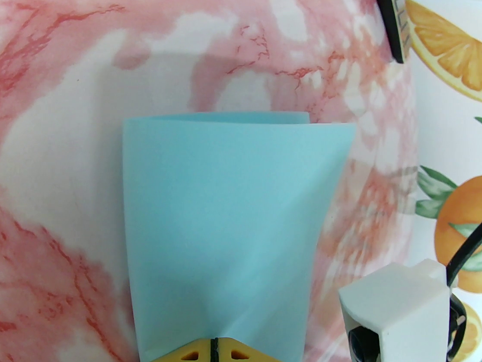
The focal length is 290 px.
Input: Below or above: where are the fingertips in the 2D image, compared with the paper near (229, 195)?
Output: In the 2D image, the fingertips are below the paper near (229, 195).
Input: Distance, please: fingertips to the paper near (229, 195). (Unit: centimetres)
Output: Estimated at 5.0 cm.
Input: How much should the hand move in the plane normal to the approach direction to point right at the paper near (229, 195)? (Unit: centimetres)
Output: Move the gripper 1.1 cm right and 4.7 cm up.
